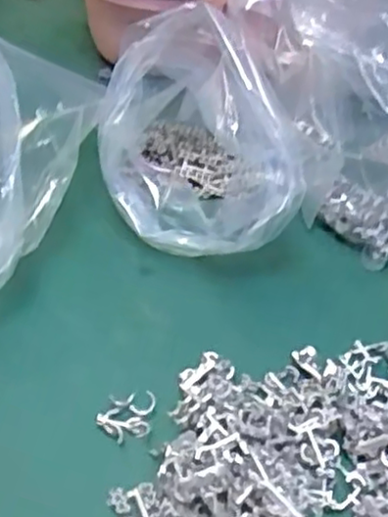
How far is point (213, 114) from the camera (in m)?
0.410
